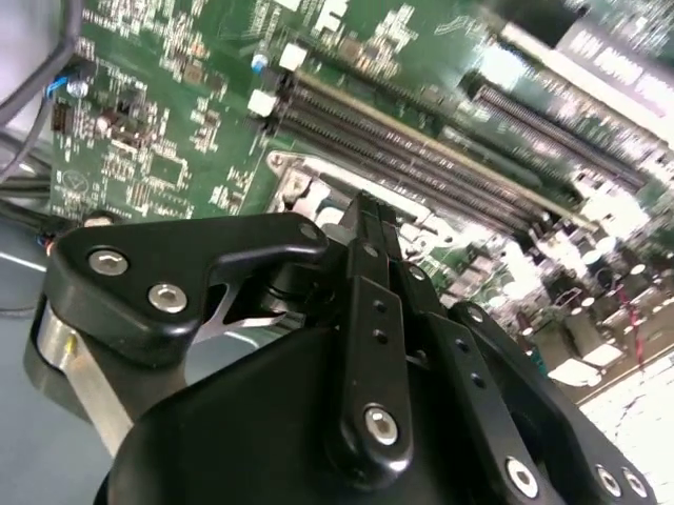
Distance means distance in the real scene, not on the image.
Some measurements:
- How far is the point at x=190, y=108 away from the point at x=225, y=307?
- 115 millimeters
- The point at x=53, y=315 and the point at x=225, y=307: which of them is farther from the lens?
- the point at x=225, y=307
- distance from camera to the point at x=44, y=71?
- 145 millimeters
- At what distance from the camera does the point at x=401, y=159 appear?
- 184 millimeters
